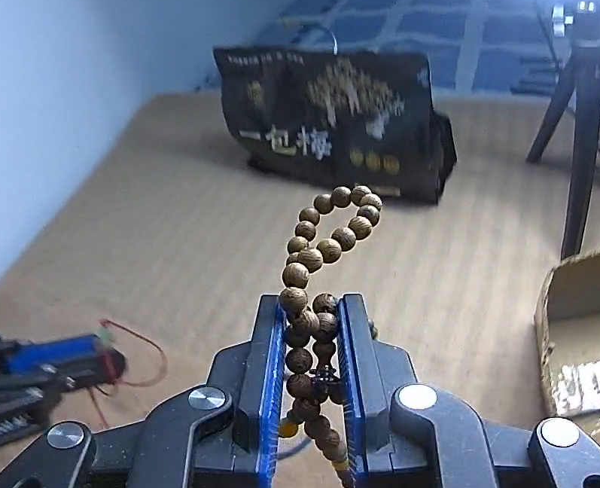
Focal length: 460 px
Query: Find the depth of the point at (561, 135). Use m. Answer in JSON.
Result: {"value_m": 0.43}
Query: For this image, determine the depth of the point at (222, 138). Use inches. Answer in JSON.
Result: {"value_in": 23}
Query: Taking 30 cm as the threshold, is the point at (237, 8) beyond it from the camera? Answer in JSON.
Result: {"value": true}
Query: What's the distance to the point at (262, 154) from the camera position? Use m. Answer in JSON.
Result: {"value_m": 0.49}
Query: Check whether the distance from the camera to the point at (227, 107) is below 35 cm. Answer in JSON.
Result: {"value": false}
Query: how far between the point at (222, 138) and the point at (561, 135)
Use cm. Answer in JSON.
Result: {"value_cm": 41}
